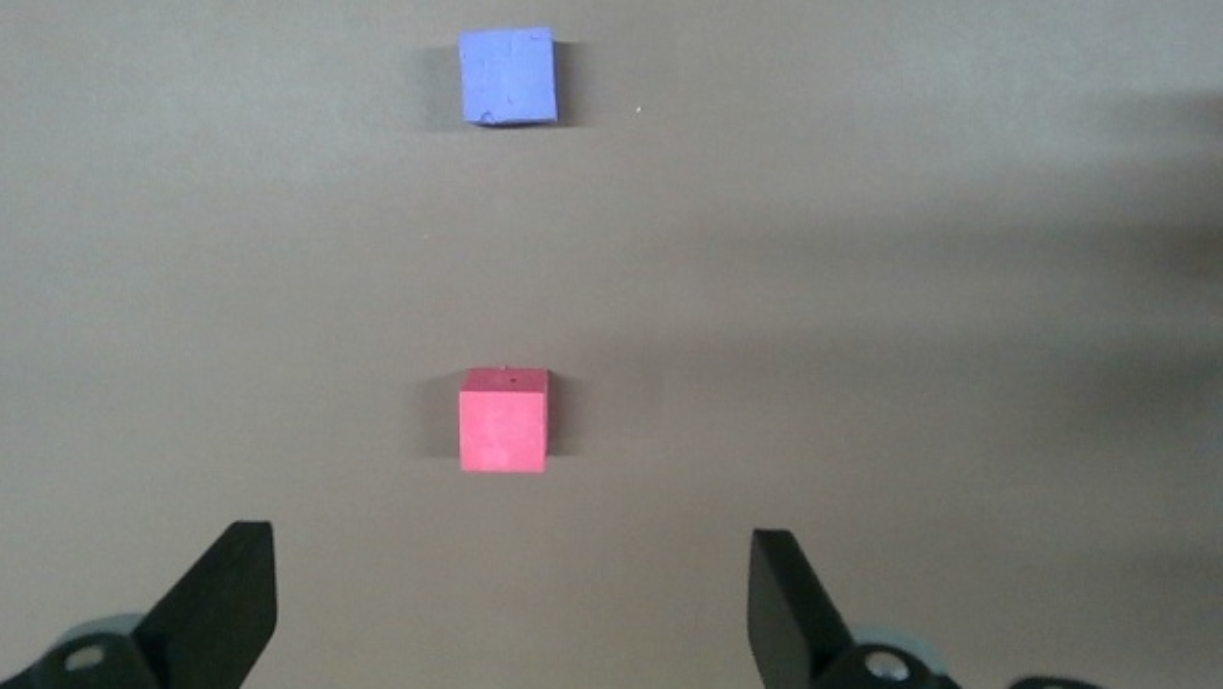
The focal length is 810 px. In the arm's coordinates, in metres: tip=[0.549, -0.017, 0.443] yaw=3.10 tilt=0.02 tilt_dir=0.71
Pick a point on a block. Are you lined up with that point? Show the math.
Block: pixel (504, 400)
Going straight down, the gripper lands at: (560, 290)
Offset right in the image ≈ -0.040 m
Offset up in the image ≈ -0.070 m
Image right, in the arm's axes = (cos(yaw), sin(yaw)) = (cos(3.10), sin(3.10)) = (-0.999, 0.042)
Image up, in the arm's axes = (-sin(yaw), cos(yaw)) = (-0.042, -0.999)
Move = offset right × image right + offset up × image up = -0.040 × (-0.999, 0.042) + (-0.070) × (-0.042, -0.999) = (0.043, 0.068) m
Target = tip + move = (0.549, -0.017) + (0.043, 0.068) = (0.592, 0.051) m
Distance to move = √(0.043² + 0.068²) = 0.080 m
Lined up (within 0.02 m)? 0.080 ≥ 0.02, so no
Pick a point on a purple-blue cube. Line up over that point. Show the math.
Purple-blue cube: pixel (508, 82)
Going straight down, the gripper lands at: (560, 290)
Offset right in the image ≈ -0.030 m
Offset up in the image ≈ 0.147 m
Image right, in the arm's axes = (cos(yaw), sin(yaw)) = (cos(3.10), sin(3.10)) = (-0.999, 0.042)
Image up, in the arm's axes = (-sin(yaw), cos(yaw)) = (-0.042, -0.999)
Move = offset right × image right + offset up × image up = -0.030 × (-0.999, 0.042) + 0.147 × (-0.042, -0.999) = (0.024, -0.148) m
Target = tip + move = (0.549, -0.017) + (0.024, -0.148) = (0.573, -0.165) m
Distance to move = √(0.024² + (-0.148)²) = 0.150 m
Lined up already (within 0.02 m)? 0.150 ≥ 0.02, so no
